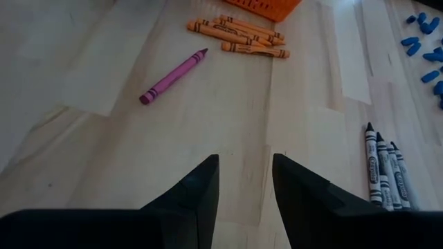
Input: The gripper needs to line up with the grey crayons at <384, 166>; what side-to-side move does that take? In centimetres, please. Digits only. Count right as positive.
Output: 15.5
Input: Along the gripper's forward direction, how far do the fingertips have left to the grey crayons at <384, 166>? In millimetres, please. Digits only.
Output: 104
